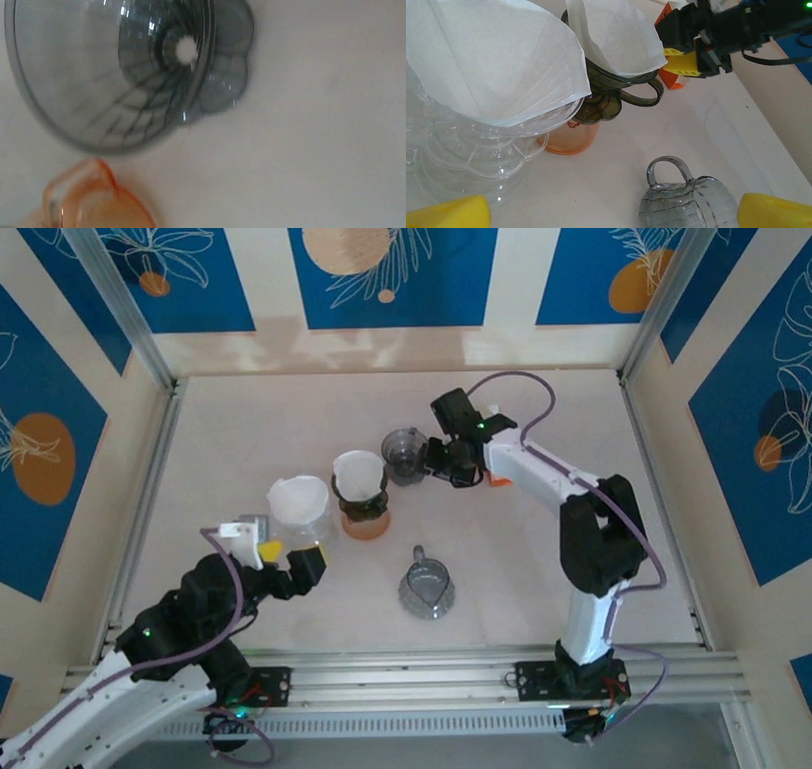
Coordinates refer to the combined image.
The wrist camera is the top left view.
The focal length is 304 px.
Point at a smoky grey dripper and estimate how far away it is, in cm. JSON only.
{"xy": [117, 45], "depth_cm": 16.7}
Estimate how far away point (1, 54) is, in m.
0.26
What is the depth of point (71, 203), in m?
0.24
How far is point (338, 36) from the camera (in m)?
0.16
